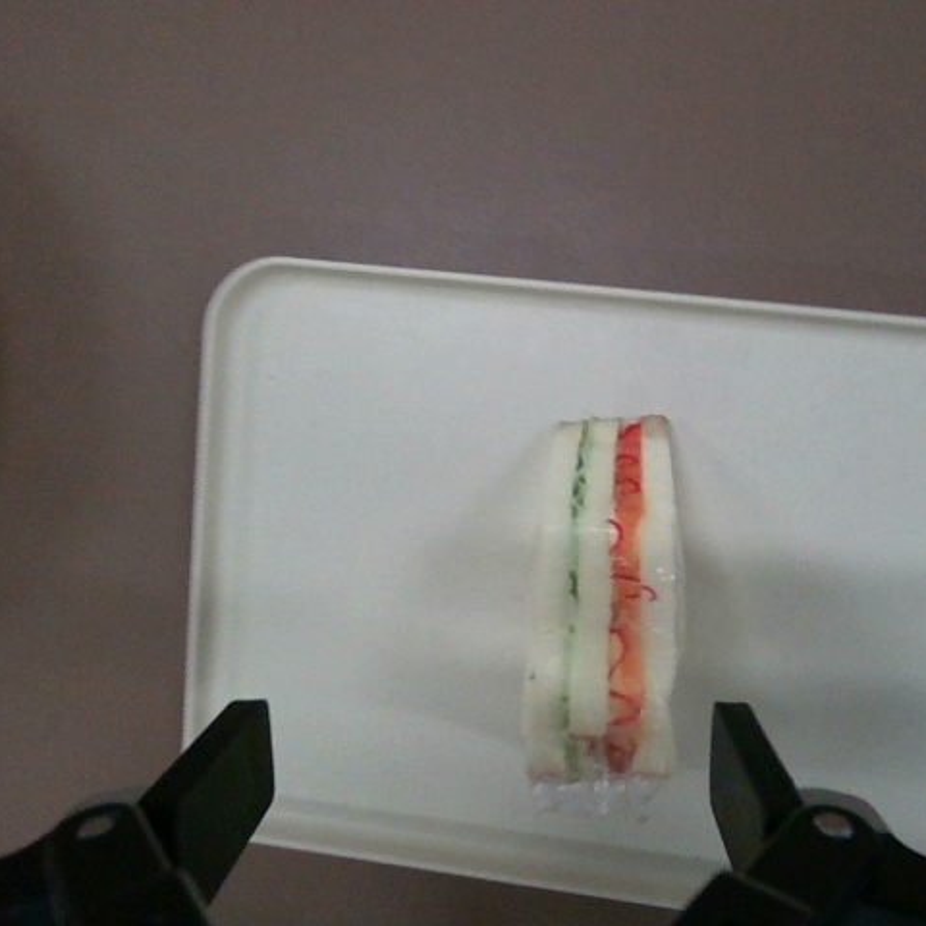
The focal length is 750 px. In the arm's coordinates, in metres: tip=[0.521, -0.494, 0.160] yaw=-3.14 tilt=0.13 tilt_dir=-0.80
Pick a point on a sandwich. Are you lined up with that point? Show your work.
Sandwich: at (600, 599)
Spot straight below the gripper: (544, 597)
Offset right in the image ≈ 0.020 m
Offset up in the image ≈ 0.000 m
Image right, in the arm's axes = (cos(yaw), sin(yaw)) = (cos(-3.14), sin(-3.14)) = (-1.000, -0.002)
Image up, in the arm's axes = (-sin(yaw), cos(yaw)) = (0.002, -1.000)
Move = offset right * image right + offset up * image up = 0.020 * (-1.000, -0.002) + 0.000 * (0.002, -1.000) = (-0.020, 0.000) m
New position = tip + move = (0.521, -0.494) + (-0.020, 0.000) = (0.501, -0.494) m
Length of the move = sqrt((-0.020)^2 + 0.000^2) = 0.02000 m
Lined up (within 0.02 m)? 0.02000 >= 0.02, so no
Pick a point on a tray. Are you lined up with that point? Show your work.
Tray: at (355, 485)
Spot straight below the gripper: (544, 597)
Offset right in the image ≈ -0.089 m
Offset up in the image ≈ 0.036 m
Image right, in the arm's axes = (cos(yaw), sin(yaw)) = (cos(-3.14), sin(-3.14)) = (-1.000, -0.002)
Image up, in the arm's axes = (-sin(yaw), cos(yaw)) = (0.002, -1.000)
Move = offset right * image right + offset up * image up = -0.089 * (-1.000, -0.002) + 0.036 * (0.002, -1.000) = (0.089, -0.036) m
New position = tip + move = (0.521, -0.494) + (0.089, -0.036) = (0.610, -0.530) m
Length of the move = sqrt(0.089^2 + (-0.036)^2) = 0.096 m
Lined up (within 0.02 m)? 0.096 >= 0.02, so no
